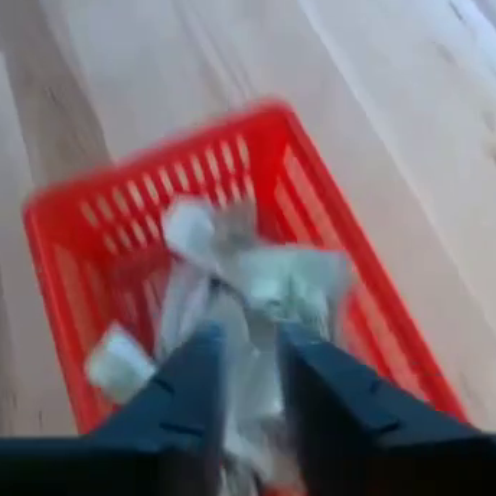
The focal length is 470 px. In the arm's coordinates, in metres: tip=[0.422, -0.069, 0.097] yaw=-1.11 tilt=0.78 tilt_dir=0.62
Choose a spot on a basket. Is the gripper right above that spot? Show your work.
Basket: at (248, 159)
Where the gripper would land: (269, 375)
Gap right in the image ≈ -0.005 m
Gap up in the image ≈ 0.093 m
Image right, in the arm's axes = (cos(yaw), sin(yaw)) = (cos(-1.11), sin(-1.11)) = (0.445, -0.896)
Image up, in the arm's axes = (-sin(yaw), cos(yaw)) = (0.896, 0.445)
Move = gap right × image right + gap up × image up = -0.005 × (0.445, -0.896) + 0.093 × (0.896, 0.445) = (0.081, 0.046) m
Goal = tip + move = (0.422, -0.069) + (0.081, 0.046) = (0.503, -0.023) m
Length of the move = √(0.081² + 0.046²) = 0.093 m
Lined up (within 0.02 m)? 0.093 ≥ 0.02, so no
